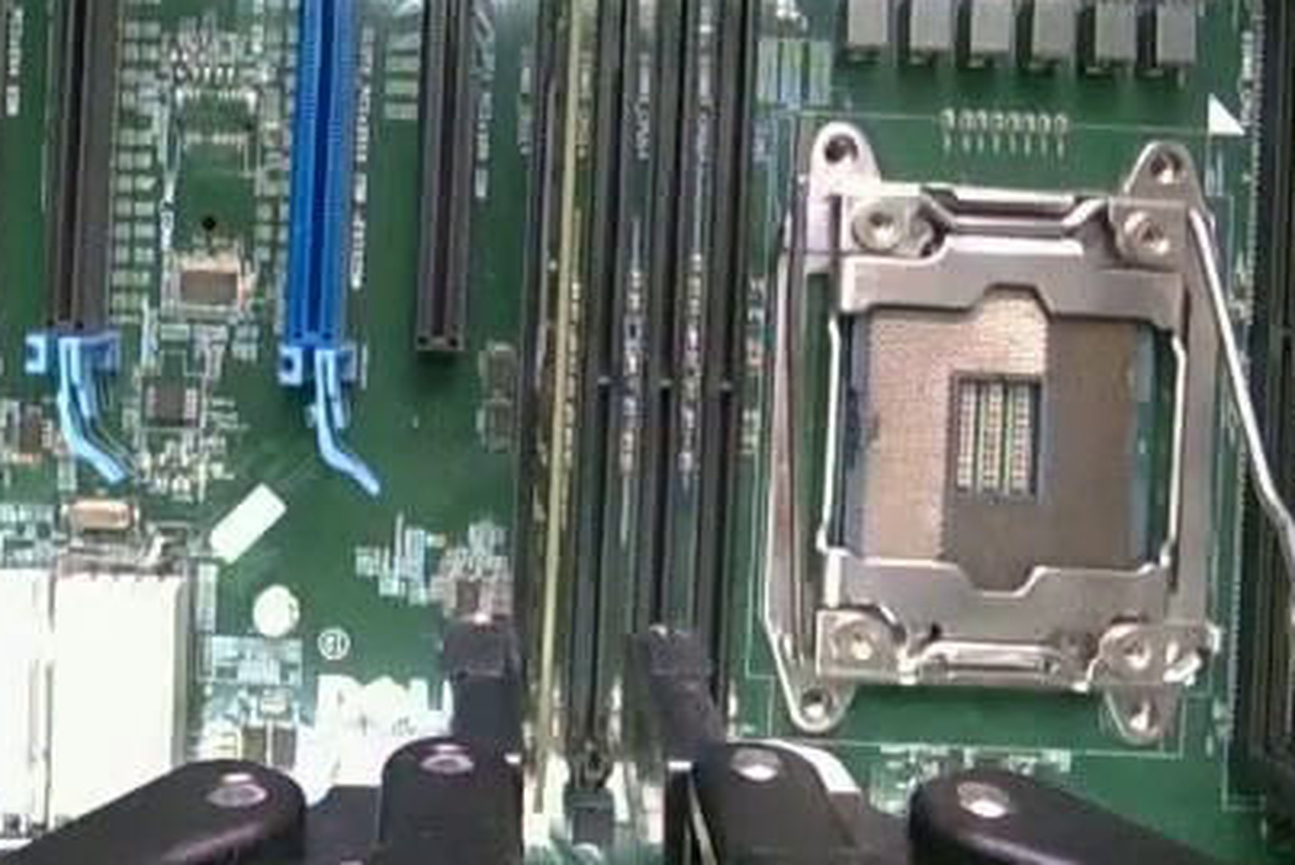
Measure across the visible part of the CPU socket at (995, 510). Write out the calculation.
Physical size ~ 8.4 cm
Edge pixels: (990, 685), (1005, 190)
Size in the image = sqrt((1005 - 990)**2 + (685 - 190)**2) = 495 px
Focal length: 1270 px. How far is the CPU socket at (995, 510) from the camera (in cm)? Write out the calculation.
Distance = focal length * physical size / size in the image = 1270 * 8.4 / 495 = 21.6 cm
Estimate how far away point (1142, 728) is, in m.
0.22
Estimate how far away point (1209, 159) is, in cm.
21.8
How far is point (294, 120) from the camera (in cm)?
21.8
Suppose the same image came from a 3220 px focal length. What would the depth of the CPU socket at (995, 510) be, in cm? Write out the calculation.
Distance = focal length * physical size / size in the image = 3220 * 8.4 / 495 = 54.6 cm
